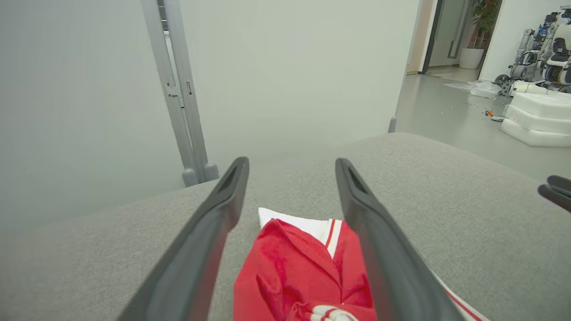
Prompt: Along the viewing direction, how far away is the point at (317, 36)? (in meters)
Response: 0.72 meters

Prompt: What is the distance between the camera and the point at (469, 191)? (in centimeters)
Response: 37 centimeters

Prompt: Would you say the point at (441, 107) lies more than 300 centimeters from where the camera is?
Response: No

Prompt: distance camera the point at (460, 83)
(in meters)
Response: 3.07 meters

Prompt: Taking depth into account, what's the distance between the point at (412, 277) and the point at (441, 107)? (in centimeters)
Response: 265 centimeters

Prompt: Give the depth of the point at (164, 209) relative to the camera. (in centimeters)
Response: 33 centimeters

